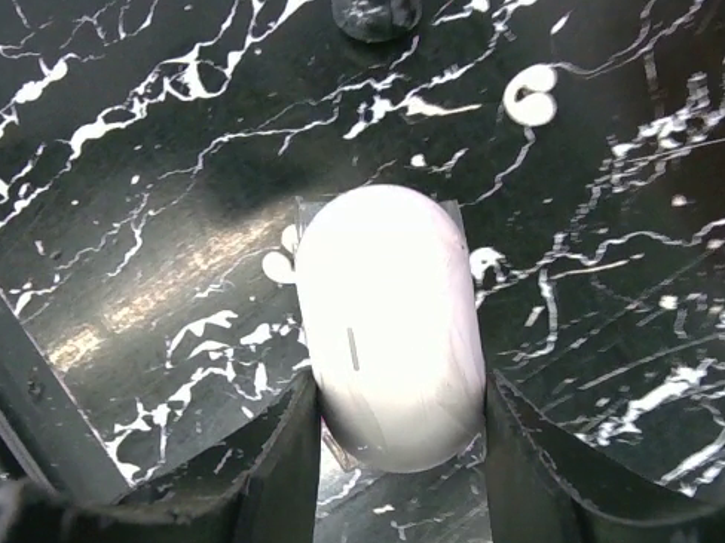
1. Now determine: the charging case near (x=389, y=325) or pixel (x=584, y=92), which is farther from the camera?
The more distant is pixel (x=584, y=92).
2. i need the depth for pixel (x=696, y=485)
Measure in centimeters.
7.1 centimeters from the camera.
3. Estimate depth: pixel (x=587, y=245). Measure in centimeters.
Approximately 26.9 centimeters.
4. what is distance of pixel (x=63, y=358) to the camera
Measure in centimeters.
27.9 centimeters from the camera.
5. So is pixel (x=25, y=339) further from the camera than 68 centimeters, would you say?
No.
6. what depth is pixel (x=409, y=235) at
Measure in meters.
Pixel (x=409, y=235) sits about 0.123 meters away.
